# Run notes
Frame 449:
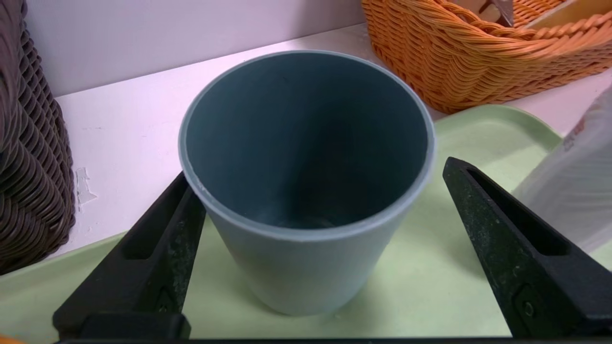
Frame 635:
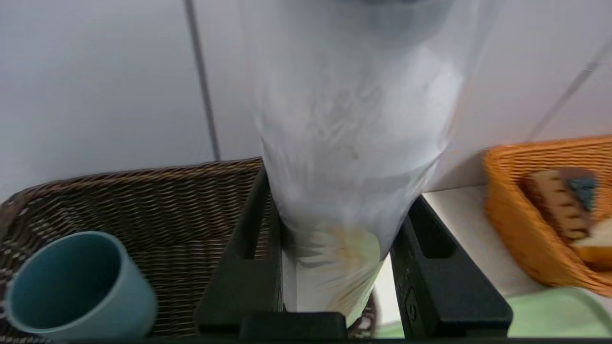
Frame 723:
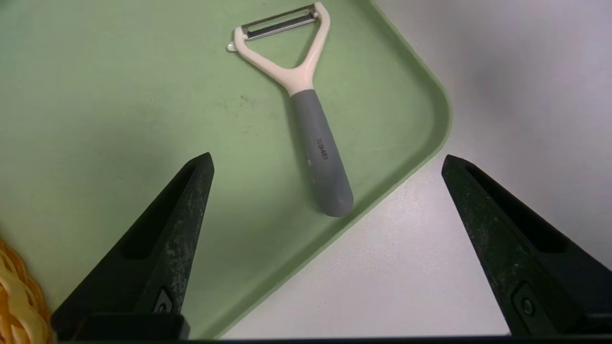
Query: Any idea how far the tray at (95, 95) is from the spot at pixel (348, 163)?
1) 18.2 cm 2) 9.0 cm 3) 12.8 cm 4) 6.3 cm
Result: 1
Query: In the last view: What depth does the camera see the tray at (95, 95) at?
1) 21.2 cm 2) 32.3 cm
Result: 1
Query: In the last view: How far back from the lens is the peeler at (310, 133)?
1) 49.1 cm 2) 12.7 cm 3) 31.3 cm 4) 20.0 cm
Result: 4
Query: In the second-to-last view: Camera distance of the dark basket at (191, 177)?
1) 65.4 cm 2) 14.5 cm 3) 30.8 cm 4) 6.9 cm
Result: 3
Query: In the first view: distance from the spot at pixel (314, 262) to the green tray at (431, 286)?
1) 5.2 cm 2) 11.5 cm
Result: 2
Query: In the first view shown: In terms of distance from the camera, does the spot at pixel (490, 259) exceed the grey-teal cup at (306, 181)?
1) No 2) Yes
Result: 1
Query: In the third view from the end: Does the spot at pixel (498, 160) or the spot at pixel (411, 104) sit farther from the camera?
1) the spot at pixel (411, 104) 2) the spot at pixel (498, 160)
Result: 2
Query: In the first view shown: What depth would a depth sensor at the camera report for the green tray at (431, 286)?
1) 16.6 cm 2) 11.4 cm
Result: 1
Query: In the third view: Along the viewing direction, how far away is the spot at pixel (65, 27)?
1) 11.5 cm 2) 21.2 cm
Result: 2
